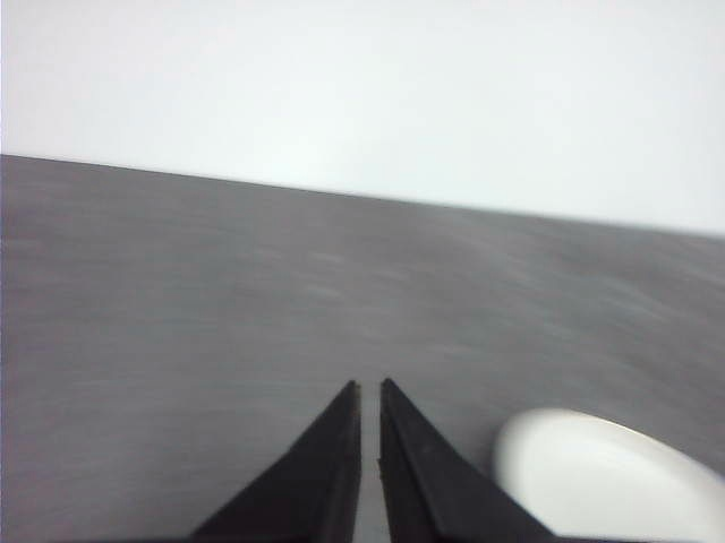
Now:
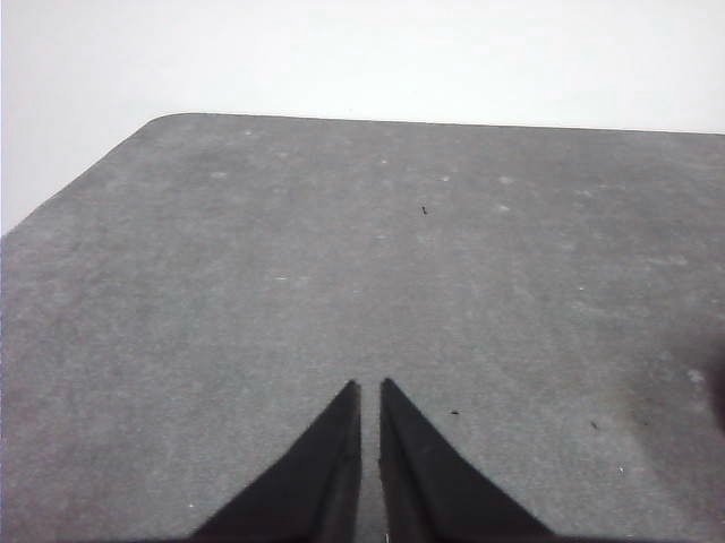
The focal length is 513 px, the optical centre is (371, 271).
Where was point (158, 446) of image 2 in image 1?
out of view
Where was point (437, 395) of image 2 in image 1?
hidden
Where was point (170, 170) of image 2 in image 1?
out of view
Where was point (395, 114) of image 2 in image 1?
[232, 176]
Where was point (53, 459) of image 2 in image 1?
out of view
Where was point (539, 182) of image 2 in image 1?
[361, 263]
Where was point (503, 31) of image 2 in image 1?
[336, 113]
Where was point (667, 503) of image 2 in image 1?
out of view
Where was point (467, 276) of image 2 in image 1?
[285, 372]
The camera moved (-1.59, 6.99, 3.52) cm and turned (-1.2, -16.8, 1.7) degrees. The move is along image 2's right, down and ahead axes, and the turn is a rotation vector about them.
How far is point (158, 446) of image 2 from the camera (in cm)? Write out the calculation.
In image 1: out of view, so can't triangulate
Estimated depth: about 25.1 cm
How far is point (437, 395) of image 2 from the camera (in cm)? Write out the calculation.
In image 1: hidden, so can't triangulate
Estimated depth: about 28.4 cm
